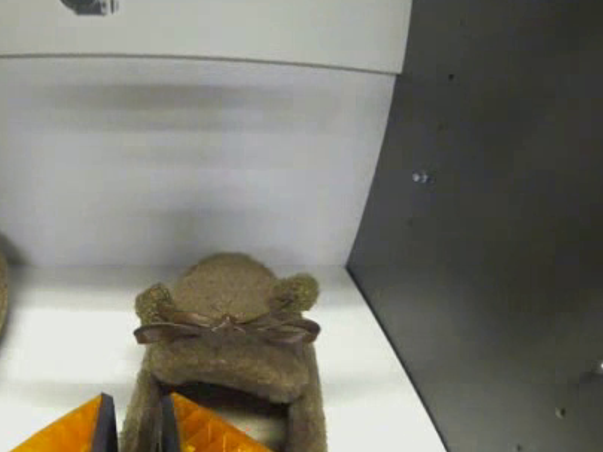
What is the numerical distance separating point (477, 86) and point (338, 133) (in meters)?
0.100

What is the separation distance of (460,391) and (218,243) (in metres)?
0.184

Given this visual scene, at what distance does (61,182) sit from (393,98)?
0.209 m

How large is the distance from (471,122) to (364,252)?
0.141 metres

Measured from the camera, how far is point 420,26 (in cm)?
25.4

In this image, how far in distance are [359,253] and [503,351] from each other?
0.522 ft

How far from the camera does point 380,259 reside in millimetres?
316

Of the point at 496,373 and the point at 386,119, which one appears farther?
the point at 386,119

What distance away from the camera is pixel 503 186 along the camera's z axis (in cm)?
20.5

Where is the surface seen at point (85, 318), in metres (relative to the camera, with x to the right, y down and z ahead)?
(-0.119, 0.063, 0.252)

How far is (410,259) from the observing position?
28.2 cm

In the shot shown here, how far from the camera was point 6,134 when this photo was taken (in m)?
0.227

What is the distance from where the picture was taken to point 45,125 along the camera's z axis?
0.232 metres

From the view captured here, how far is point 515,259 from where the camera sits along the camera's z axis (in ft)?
0.649

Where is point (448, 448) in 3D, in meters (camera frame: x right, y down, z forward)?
(0.086, 0.128, 0.222)

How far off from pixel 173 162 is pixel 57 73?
88mm

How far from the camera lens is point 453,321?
0.238 m

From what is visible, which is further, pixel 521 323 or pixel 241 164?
pixel 241 164

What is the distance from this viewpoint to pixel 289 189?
30.5 cm

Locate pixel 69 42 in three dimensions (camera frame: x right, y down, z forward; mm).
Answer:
(-112, -109, 211)

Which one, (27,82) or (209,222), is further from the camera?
(209,222)
